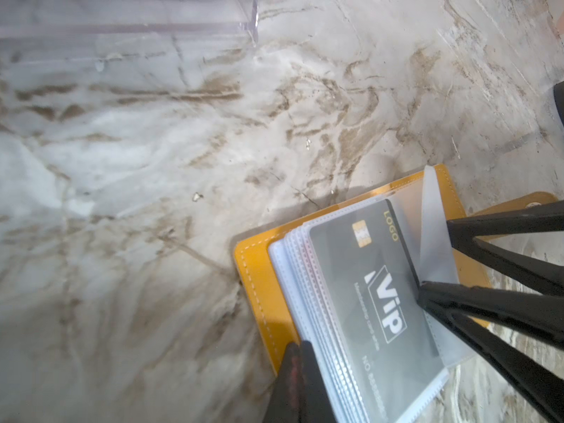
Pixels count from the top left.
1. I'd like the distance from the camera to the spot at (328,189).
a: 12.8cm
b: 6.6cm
a
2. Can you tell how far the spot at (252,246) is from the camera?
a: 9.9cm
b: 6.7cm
a
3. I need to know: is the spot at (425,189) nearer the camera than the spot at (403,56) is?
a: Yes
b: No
a
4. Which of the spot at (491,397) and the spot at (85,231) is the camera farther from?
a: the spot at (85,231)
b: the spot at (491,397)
b
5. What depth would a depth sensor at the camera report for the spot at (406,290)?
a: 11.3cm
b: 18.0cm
a
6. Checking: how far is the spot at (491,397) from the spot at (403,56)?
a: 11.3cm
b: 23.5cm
b
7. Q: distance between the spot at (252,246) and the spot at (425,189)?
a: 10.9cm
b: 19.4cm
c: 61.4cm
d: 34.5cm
a
